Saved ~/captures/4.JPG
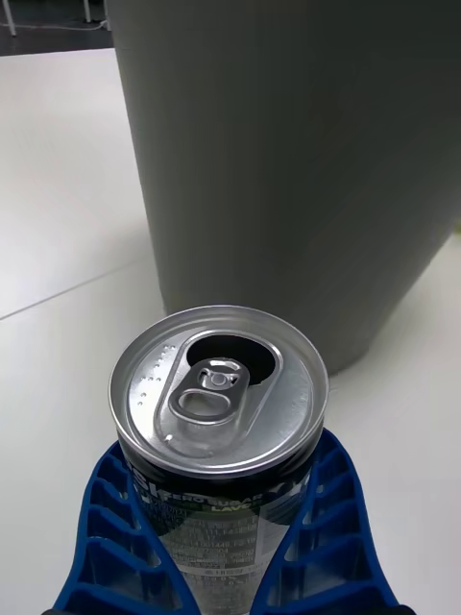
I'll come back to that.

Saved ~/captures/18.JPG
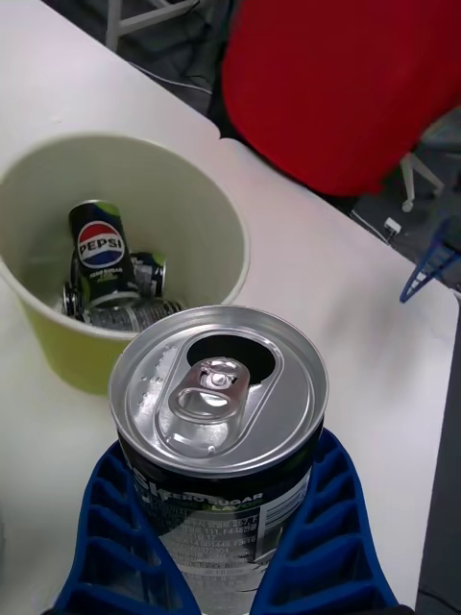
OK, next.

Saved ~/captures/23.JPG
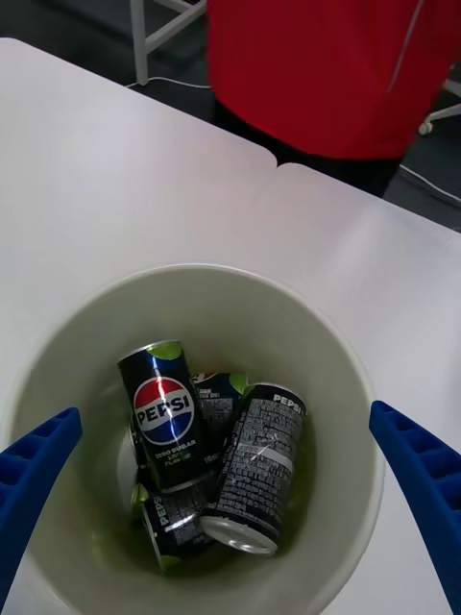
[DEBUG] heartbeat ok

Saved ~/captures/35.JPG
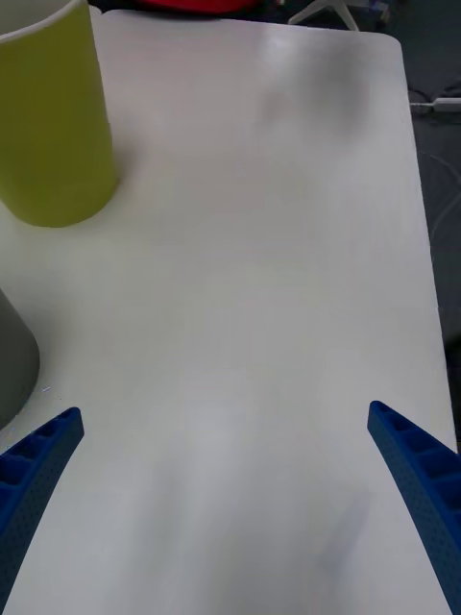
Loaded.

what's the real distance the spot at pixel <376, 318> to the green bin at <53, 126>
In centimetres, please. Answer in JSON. {"answer_cm": 39.9}
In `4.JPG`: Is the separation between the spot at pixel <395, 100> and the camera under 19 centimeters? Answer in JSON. {"answer": true}
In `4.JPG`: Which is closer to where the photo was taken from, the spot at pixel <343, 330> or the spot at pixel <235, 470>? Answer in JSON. {"answer": "spot at pixel <235, 470>"}
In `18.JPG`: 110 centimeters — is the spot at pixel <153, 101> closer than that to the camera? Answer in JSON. {"answer": true}
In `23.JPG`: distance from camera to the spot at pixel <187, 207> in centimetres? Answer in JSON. {"answer_cm": 57.4}
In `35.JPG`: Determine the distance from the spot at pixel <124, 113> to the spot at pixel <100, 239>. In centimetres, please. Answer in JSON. {"answer_cm": 25.5}
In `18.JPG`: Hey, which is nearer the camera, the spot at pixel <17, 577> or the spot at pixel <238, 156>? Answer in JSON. {"answer": "spot at pixel <17, 577>"}
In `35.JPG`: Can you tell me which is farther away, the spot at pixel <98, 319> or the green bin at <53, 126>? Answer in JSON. {"answer": "spot at pixel <98, 319>"}
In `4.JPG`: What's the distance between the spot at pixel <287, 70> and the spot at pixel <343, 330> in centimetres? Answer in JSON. {"answer_cm": 13.0}
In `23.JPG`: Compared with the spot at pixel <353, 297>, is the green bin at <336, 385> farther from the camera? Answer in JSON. {"answer": false}
